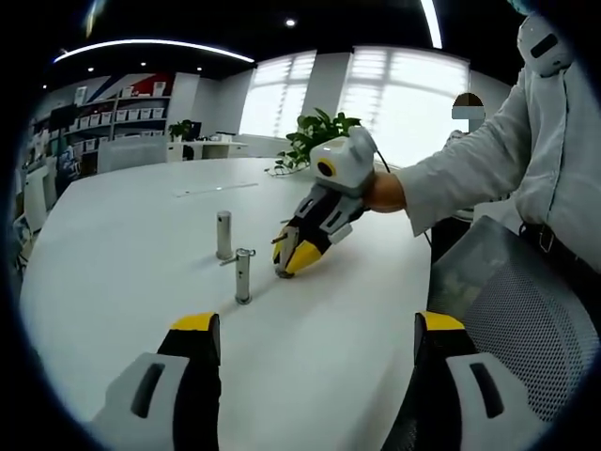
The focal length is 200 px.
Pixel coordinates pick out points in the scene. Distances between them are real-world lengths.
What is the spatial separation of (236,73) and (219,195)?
5.243m

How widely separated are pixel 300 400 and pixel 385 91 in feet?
9.827

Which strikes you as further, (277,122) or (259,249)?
(277,122)

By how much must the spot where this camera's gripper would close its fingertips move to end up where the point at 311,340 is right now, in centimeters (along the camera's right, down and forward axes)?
(-0.6, 5.0, 5.8)

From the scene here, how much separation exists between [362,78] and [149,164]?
2.839 metres

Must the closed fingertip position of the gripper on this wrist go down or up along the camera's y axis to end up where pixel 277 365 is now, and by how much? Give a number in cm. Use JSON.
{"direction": "down", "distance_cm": 5.8}

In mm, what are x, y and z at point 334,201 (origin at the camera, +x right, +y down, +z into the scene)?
(30, -40, 279)

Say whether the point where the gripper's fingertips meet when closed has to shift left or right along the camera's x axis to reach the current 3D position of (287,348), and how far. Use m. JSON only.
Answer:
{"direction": "left", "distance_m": 0.027}

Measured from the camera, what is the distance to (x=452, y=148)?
240 millimetres

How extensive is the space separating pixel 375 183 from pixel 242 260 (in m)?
0.195

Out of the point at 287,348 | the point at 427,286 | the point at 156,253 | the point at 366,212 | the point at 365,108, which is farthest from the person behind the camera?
the point at 365,108

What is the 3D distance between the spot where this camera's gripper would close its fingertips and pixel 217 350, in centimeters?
6.4

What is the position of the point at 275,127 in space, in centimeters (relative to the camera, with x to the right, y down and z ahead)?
(-71.5, -192.9, 334.0)

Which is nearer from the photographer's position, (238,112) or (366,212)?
(366,212)

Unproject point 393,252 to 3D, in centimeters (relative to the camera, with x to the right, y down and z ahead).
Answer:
(16.8, 4.7, 39.1)

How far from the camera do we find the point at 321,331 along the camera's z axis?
18.7 cm

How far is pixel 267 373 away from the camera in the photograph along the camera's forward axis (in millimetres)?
130

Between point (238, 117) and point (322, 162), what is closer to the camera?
point (322, 162)

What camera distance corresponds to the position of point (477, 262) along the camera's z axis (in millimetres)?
255

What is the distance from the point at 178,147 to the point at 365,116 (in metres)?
2.646

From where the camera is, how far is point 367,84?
2194 millimetres

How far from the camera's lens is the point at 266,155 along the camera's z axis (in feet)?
11.651

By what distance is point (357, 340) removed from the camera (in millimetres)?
182

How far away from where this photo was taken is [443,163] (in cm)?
24.2

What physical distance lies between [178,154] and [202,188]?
2.450 metres

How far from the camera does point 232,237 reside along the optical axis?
315 mm

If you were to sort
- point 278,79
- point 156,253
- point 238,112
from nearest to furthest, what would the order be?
point 156,253, point 278,79, point 238,112
